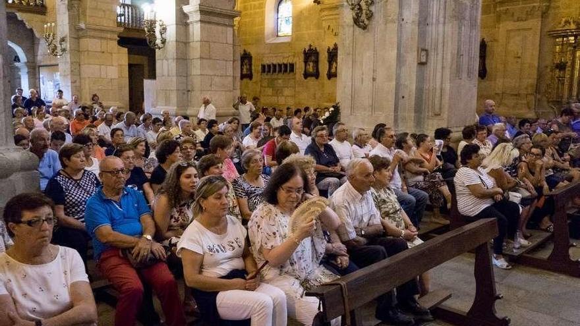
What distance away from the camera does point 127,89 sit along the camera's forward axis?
47.0 ft

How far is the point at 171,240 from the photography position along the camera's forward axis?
3273 mm

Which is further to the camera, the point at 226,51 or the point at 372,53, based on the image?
the point at 226,51

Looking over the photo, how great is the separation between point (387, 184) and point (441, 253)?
3.11 ft

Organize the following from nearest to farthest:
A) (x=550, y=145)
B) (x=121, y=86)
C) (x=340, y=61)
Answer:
(x=550, y=145) < (x=340, y=61) < (x=121, y=86)

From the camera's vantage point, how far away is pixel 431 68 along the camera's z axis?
7.69 metres

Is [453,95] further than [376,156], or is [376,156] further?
[453,95]

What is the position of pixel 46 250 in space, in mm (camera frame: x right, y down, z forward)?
(-1192, 429, 2336)

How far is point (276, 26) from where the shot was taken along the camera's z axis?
1725cm

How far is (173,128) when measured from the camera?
25.8 feet

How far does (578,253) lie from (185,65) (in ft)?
24.9

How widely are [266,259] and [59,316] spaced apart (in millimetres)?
1101

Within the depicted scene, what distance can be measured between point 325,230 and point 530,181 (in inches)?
138

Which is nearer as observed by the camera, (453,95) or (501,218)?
(501,218)

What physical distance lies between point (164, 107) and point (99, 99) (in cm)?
394

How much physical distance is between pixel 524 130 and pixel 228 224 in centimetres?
741

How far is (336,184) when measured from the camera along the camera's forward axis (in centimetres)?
571

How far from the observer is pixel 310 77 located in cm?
1567

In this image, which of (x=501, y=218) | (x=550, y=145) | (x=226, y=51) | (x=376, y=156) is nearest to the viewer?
(x=376, y=156)

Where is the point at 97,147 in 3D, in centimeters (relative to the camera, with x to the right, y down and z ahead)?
(-229, -18, 566)

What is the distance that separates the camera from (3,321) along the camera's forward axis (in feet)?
6.89

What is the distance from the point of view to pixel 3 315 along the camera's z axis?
2.11 metres

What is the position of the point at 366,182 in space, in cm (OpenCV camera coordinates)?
(57, 14, 356)
